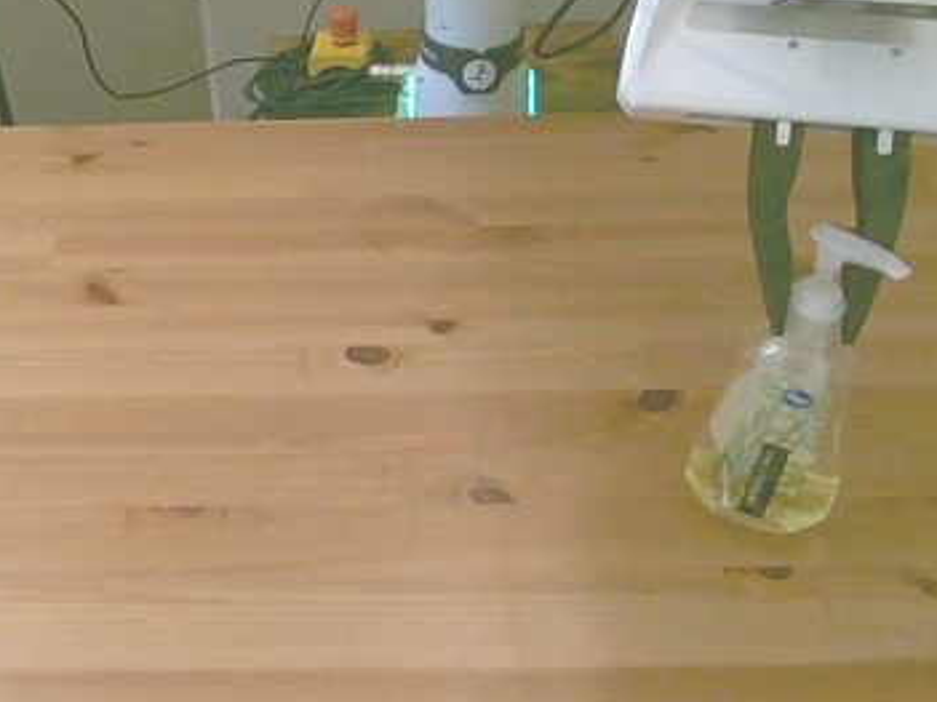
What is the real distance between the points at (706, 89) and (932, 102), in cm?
9.7
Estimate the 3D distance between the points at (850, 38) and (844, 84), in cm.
2.2
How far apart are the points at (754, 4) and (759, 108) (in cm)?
5.1
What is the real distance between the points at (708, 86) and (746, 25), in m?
0.035
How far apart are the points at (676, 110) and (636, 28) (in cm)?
4.6
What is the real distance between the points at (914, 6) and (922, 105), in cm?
4.6
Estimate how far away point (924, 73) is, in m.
0.476
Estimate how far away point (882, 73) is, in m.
0.480
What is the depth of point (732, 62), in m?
0.496
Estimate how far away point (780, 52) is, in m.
0.492
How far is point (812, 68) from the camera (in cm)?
48.7
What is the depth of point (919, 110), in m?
0.475
